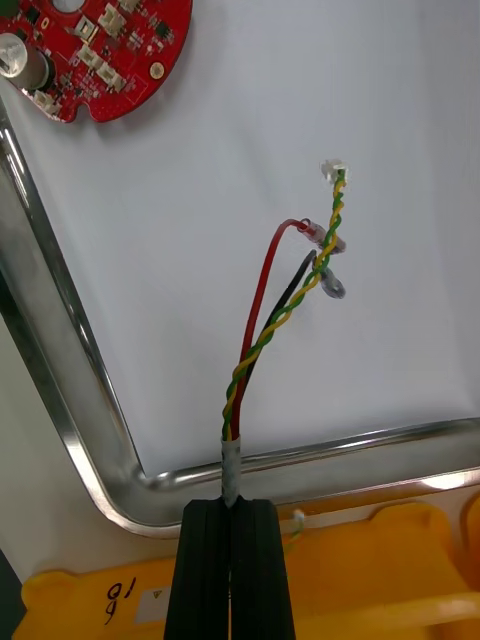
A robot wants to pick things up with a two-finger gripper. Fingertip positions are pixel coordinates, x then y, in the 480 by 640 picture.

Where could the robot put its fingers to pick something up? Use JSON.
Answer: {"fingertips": [[286, 236], [337, 274]]}

